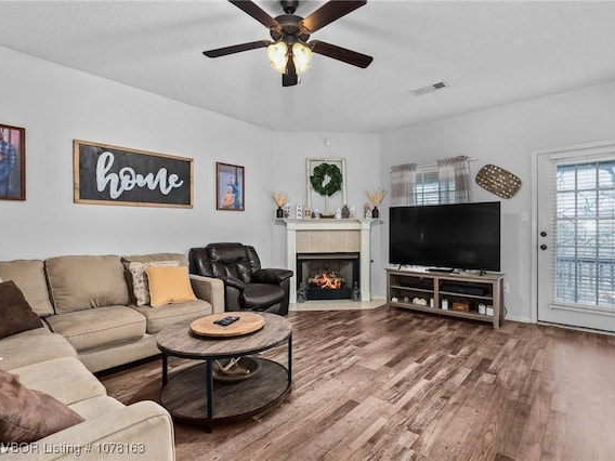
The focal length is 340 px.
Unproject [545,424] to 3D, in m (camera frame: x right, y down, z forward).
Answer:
(1.41, 1.15, 1.93)

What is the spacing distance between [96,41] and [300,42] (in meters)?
1.80

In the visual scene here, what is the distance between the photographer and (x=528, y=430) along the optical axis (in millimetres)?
1886

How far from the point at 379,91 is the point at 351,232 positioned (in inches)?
86.4

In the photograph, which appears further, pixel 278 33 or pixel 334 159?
pixel 334 159

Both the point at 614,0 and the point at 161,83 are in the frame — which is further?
the point at 161,83

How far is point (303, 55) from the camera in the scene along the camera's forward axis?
2261 mm

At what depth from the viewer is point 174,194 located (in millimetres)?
4109

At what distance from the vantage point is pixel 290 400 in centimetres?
227

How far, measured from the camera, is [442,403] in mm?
2205

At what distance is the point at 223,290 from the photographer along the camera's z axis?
3481 millimetres

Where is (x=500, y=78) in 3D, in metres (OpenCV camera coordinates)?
(1.98, -1.55, 3.35)

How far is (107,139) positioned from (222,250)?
1727 mm

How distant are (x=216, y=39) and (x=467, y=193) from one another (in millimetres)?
3454

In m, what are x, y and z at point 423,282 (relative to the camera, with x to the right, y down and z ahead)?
(1.59, 0.72, 4.53)

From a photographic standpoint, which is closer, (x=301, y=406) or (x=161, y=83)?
(x=301, y=406)

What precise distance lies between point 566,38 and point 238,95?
3.16 metres

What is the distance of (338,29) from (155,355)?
3111mm

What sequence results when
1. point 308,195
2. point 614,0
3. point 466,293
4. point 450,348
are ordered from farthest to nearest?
point 308,195, point 466,293, point 450,348, point 614,0

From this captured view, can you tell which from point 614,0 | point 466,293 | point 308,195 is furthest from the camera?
point 308,195

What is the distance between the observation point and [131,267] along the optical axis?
3.29 meters

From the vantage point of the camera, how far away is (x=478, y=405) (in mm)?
2165

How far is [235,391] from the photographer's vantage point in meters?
2.31
